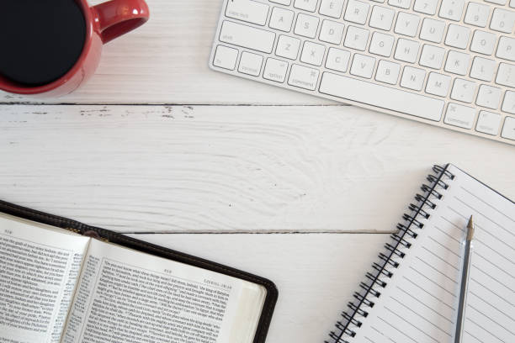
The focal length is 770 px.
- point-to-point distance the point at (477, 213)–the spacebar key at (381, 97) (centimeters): 11.2
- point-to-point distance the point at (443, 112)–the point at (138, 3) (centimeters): 23.5
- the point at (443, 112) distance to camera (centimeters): 57.0
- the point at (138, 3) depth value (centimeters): 50.1
